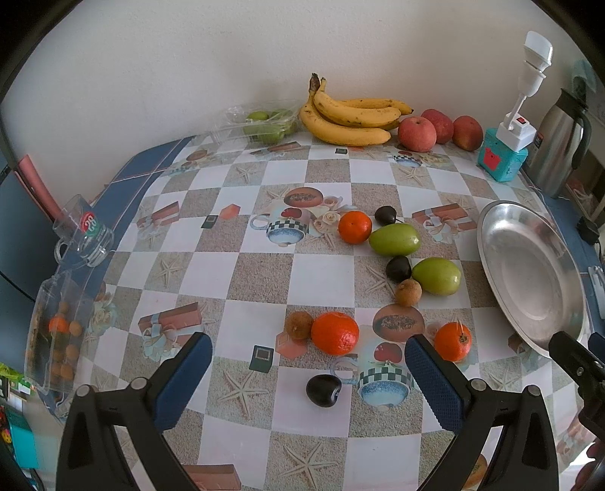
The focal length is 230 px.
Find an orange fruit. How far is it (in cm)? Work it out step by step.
Location: (335, 333)
Edges: (313, 322), (356, 343)
Size in pixels = √((356 - 313)² + (343 - 322)²) = 48 px
True size ≈ 3.8 cm
Distance from the camera = focal length × true size / size in pixels = 230 × 3.8 / 48 = 18.2 cm
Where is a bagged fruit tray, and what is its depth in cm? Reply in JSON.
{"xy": [263, 123], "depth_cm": 35.6}
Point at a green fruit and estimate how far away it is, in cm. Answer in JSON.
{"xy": [438, 275], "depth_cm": 19.6}
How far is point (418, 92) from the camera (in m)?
0.361
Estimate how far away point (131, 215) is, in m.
0.344
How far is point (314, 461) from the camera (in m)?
0.145
